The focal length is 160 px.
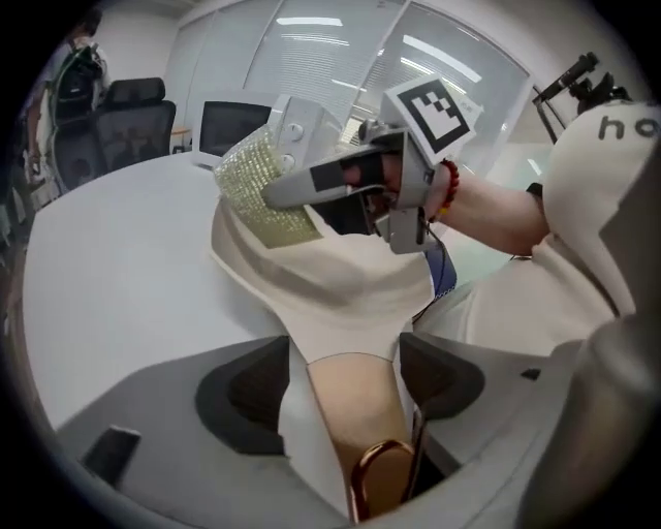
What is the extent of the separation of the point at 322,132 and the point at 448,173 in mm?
348

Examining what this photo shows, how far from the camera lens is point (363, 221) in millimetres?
158

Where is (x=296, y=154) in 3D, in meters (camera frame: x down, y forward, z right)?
(-0.258, 0.327, -0.102)

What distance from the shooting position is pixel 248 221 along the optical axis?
0.149m

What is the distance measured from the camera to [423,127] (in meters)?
0.098

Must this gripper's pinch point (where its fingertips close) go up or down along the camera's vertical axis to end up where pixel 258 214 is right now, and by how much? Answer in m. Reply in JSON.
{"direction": "up", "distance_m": 0.100}

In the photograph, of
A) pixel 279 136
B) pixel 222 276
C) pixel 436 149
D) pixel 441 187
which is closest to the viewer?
pixel 436 149

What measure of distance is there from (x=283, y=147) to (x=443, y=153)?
0.358 m

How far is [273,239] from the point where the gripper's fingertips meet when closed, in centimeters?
12.1

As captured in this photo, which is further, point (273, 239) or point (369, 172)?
point (273, 239)

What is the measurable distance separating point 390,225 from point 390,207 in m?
0.018

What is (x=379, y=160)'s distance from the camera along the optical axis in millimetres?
119

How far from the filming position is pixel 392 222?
143 mm

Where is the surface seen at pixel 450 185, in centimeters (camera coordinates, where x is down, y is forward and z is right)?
(-7.9, 13.3, 11.7)

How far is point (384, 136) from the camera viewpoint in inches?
4.11

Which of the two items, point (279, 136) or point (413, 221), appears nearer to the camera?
point (413, 221)

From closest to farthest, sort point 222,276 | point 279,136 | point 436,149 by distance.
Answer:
point 436,149 < point 222,276 < point 279,136

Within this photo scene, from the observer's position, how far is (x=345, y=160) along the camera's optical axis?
11.8cm

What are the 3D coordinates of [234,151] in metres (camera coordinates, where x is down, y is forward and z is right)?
(-0.111, 0.121, -0.105)

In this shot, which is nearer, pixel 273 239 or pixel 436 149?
pixel 436 149

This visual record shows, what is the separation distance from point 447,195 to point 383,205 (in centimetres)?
7.3

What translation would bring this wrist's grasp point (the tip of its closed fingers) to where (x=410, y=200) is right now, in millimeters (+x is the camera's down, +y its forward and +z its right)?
(-104, 11, 53)

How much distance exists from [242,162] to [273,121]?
27.8 cm

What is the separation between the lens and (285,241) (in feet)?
0.533

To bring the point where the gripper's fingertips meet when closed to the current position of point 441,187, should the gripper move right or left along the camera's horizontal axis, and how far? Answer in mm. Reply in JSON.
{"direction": "right", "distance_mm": 96}

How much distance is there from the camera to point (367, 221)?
157 mm

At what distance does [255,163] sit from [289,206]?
0.186 ft
